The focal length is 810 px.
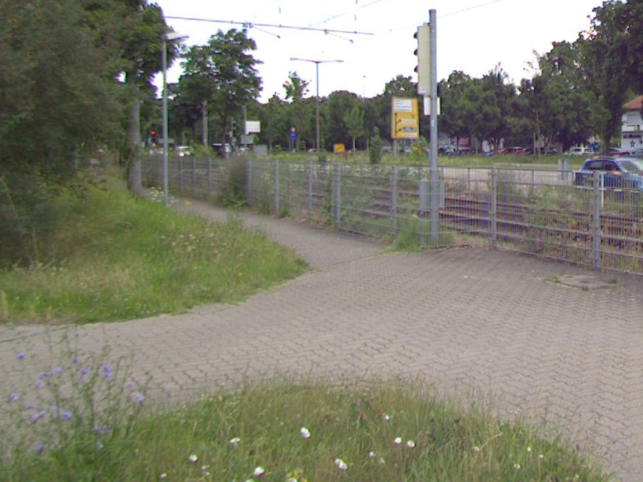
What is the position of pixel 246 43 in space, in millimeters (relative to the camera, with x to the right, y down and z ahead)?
(-6961, -18122, 79201)

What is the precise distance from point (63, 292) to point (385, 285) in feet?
10.7

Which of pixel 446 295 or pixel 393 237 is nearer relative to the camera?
pixel 446 295

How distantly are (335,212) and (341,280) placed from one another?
683cm

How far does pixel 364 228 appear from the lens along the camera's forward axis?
49.8ft

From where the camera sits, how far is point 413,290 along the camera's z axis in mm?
8908

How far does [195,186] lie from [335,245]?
17517 millimetres

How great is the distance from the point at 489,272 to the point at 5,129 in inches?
230

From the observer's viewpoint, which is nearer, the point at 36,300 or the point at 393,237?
the point at 36,300

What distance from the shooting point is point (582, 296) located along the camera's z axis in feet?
27.2

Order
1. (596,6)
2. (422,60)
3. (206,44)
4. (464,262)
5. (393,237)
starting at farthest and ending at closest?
(206,44) → (596,6) → (393,237) → (422,60) → (464,262)

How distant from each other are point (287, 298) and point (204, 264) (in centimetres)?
169

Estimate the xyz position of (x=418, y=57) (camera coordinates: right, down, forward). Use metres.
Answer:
(1.54, -2.81, 12.81)

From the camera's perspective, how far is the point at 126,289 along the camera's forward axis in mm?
8607

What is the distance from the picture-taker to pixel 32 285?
27.8 ft

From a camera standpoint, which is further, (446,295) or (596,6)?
(596,6)

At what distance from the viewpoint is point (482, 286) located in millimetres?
9052

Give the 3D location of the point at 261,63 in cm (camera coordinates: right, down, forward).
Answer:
(-545, -1629, 7881)

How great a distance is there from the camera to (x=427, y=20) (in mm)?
12725

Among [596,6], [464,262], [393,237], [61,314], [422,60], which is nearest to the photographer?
[61,314]

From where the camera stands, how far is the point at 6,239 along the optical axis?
416 inches

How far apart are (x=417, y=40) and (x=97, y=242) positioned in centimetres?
549

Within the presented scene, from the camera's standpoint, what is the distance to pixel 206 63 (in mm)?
77328
